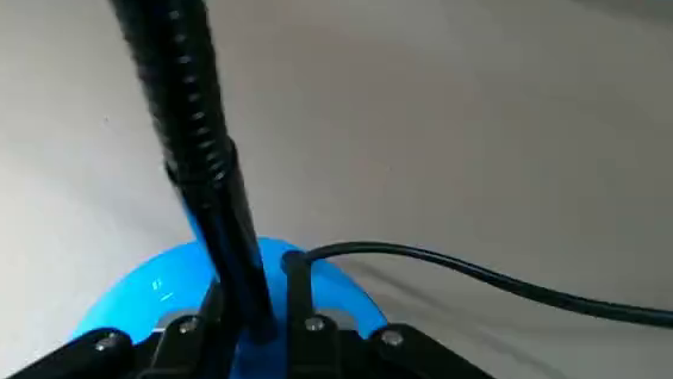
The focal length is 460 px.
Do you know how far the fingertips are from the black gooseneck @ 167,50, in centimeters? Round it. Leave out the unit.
12
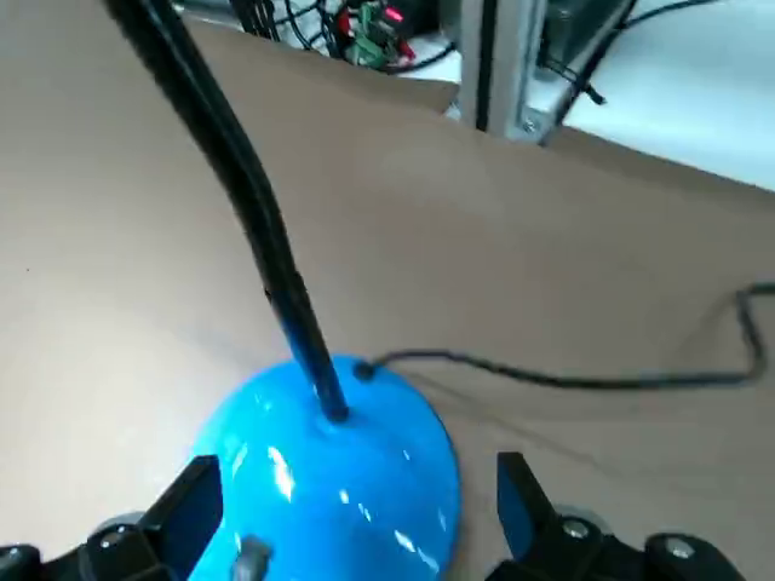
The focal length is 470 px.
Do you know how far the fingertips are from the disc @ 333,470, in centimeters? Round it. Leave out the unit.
7
